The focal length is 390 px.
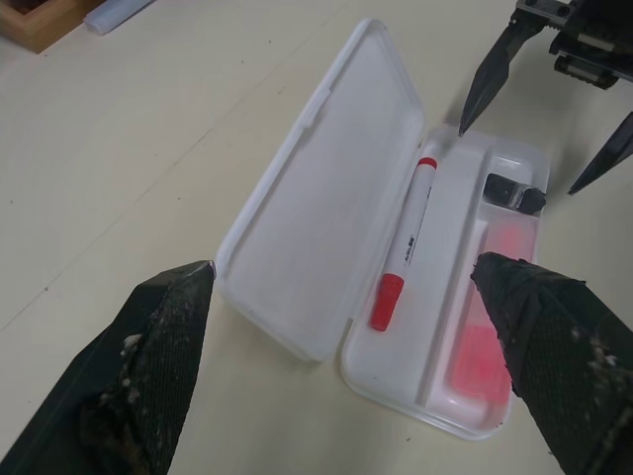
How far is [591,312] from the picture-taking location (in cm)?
6.8

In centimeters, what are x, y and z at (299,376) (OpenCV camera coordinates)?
(-0.9, 7.5, 21.3)

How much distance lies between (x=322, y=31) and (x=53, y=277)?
32.1cm

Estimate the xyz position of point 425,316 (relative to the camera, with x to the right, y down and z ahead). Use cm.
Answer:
(6.4, 4.5, 22.8)

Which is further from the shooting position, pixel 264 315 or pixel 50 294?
pixel 50 294

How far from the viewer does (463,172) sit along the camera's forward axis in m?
0.278

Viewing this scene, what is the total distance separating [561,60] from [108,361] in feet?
0.910

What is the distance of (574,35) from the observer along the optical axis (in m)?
0.212

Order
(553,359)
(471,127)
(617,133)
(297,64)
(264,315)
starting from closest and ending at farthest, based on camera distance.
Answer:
(553,359) → (264,315) → (617,133) → (471,127) → (297,64)

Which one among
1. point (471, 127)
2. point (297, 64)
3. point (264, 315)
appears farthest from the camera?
point (297, 64)

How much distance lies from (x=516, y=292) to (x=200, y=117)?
30.2 centimetres

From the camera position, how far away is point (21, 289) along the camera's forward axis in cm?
25.2

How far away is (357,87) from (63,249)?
0.733 feet

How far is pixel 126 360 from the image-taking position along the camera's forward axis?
0.196 feet

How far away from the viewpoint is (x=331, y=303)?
215 mm

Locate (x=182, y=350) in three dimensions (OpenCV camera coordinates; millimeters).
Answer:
(-27, 22, 78)

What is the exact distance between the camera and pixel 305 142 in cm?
19.6

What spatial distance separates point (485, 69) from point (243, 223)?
7.27 inches

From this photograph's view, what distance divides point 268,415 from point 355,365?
0.174 ft

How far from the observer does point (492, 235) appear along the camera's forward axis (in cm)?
24.6

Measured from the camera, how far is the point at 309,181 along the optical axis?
199mm

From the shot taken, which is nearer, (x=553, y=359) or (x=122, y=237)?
(x=553, y=359)

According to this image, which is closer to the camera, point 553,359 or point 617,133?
point 553,359
